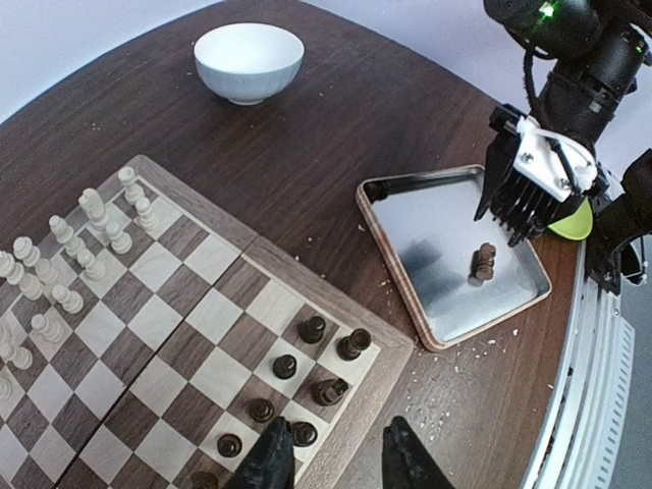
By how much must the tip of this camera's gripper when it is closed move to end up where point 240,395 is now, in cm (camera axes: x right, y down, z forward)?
(-6.1, 3.6, 10.6)

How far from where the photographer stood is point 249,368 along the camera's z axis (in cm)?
20.8

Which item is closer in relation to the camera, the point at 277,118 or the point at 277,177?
the point at 277,177

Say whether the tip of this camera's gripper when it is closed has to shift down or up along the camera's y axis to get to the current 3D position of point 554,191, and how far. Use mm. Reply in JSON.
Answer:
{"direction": "up", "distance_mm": 88}

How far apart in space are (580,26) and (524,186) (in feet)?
0.36

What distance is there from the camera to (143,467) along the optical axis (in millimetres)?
161

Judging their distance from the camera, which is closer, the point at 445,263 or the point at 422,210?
the point at 445,263

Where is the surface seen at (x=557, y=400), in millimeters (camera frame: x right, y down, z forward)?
(218, 143, 268)

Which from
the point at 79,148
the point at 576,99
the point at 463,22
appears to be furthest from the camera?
the point at 463,22

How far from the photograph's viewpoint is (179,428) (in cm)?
17.9

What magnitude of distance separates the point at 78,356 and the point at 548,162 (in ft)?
1.06

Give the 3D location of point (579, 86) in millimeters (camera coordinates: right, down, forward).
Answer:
(164, -113, 172)

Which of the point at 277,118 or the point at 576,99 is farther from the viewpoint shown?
the point at 277,118

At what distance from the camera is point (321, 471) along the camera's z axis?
0.613 feet

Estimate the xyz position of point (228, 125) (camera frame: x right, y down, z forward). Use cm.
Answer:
(-11.4, -13.7, 33.7)

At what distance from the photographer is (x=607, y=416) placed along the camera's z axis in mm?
265

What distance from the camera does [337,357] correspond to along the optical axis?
0.23m

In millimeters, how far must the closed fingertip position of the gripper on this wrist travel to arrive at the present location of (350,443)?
127

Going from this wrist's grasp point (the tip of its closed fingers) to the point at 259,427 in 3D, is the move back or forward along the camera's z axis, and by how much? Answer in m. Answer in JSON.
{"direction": "forward", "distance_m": 0.099}

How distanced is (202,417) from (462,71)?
0.61 m

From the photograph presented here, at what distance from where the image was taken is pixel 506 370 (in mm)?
273

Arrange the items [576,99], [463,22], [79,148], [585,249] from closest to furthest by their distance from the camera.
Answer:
1. [576,99]
2. [79,148]
3. [585,249]
4. [463,22]

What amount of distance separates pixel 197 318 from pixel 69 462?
0.451ft

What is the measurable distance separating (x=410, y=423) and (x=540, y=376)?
0.15 m

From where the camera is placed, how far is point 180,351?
20.2 centimetres

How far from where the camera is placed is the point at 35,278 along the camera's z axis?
18.4 cm

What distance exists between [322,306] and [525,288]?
22.0cm
